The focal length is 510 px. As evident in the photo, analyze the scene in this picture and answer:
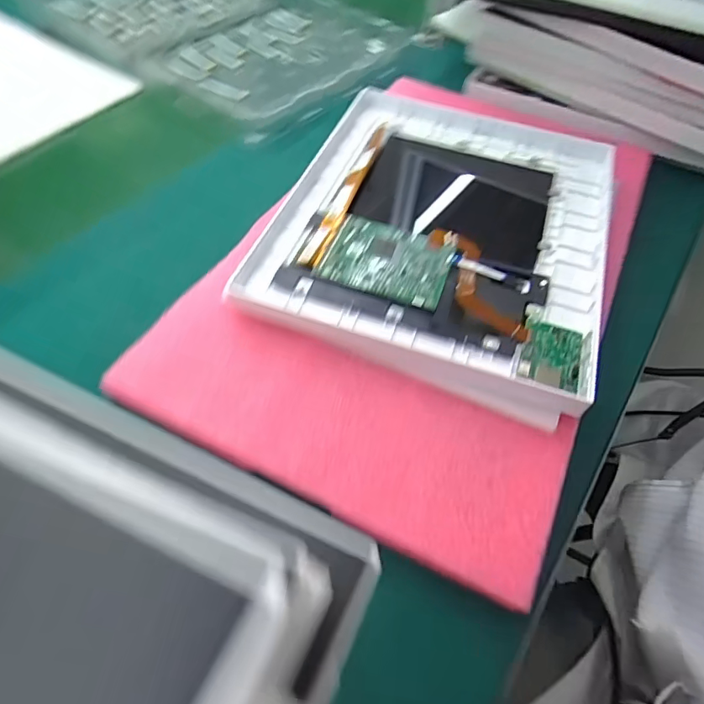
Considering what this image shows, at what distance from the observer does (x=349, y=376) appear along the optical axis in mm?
341

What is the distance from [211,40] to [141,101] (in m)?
0.181

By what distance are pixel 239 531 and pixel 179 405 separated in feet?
0.723

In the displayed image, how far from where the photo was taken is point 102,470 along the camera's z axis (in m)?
0.127

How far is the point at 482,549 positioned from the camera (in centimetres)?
28.5

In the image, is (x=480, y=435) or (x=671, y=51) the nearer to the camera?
(x=480, y=435)

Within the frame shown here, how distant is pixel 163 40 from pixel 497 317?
0.602 meters

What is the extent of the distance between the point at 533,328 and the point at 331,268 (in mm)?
152

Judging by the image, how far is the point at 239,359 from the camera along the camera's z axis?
0.344 m

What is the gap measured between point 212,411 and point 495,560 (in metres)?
0.190

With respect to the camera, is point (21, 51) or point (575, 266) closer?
point (575, 266)

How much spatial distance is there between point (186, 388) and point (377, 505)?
14.4 centimetres

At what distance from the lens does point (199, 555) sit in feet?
0.390

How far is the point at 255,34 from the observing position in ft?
2.251

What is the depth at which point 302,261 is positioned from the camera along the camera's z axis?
14.99 inches

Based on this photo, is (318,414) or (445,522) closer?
(445,522)

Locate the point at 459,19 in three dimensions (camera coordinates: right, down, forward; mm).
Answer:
(123, -378, 578)

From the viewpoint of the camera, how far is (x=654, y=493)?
1.315ft

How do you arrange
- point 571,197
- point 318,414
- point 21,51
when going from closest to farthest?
point 318,414, point 571,197, point 21,51

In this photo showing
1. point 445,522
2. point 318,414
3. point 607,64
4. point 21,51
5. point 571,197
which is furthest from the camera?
point 21,51

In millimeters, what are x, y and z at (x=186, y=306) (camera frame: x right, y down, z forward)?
(-123, -34, 376)

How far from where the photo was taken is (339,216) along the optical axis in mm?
414

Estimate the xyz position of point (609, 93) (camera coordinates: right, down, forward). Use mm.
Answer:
(267, -267, 527)
